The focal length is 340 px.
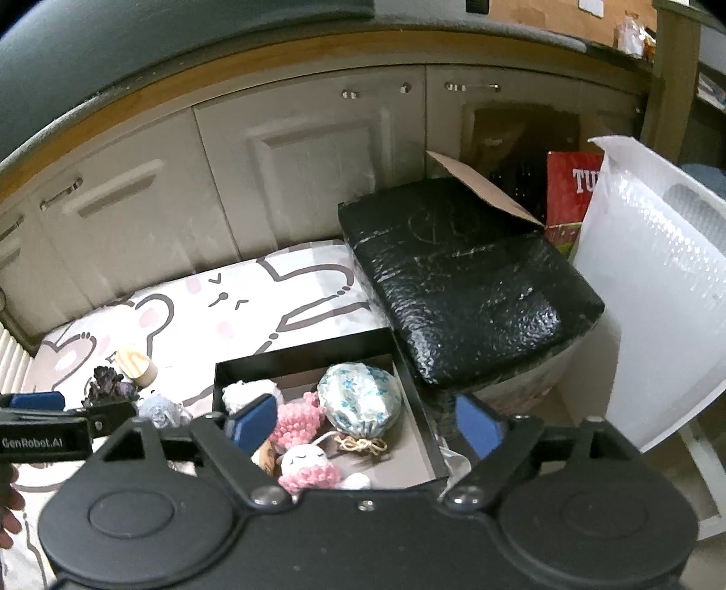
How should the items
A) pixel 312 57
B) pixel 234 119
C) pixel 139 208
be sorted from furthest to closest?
pixel 139 208, pixel 234 119, pixel 312 57

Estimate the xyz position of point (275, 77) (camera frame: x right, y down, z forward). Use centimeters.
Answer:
(-12.9, -32.1, 36.3)

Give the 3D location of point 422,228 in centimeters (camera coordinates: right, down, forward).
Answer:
(7.0, -11.7, 44.6)

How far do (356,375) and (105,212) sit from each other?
0.49m

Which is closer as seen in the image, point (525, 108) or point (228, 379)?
point (228, 379)

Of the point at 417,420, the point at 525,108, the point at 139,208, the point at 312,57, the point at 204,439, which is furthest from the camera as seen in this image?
the point at 525,108

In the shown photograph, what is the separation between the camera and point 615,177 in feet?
1.07

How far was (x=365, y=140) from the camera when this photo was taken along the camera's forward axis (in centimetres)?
48.2

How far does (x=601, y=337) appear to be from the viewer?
1.290 feet

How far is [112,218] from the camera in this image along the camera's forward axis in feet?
1.40

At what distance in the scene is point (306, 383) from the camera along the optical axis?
38.9 centimetres

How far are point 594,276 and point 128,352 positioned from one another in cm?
69.3

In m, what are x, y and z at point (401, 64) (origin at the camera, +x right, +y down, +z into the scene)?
(0.046, -0.370, 0.398)

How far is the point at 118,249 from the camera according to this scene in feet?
1.53

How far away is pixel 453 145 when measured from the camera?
0.53 m

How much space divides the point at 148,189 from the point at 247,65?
0.25 m

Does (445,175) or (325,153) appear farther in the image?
(445,175)

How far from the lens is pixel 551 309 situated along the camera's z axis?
33.5 cm

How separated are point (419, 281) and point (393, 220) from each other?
129 mm

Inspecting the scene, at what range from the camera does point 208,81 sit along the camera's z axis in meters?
0.33

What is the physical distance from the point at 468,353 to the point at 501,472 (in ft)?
0.89

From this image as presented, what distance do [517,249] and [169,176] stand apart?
0.51 m

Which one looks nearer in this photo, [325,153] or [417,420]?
[417,420]
